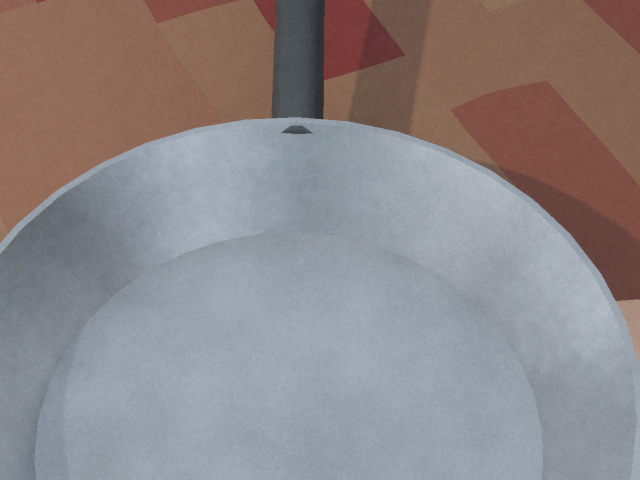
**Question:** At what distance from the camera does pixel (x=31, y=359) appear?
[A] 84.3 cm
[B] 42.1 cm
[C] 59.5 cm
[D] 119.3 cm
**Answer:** B

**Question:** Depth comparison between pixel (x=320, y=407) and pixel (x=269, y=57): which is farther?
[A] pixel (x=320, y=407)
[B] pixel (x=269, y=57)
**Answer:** B

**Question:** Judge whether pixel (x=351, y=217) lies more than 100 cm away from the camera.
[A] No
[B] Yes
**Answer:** A

